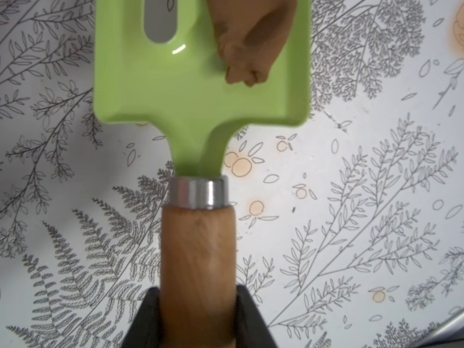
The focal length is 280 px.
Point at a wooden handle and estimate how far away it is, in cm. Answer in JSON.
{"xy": [198, 233], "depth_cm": 7.6}
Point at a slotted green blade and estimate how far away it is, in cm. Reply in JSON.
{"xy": [160, 84], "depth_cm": 9.0}
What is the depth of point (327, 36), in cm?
14.4
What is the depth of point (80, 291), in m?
0.16
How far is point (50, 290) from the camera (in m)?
0.16
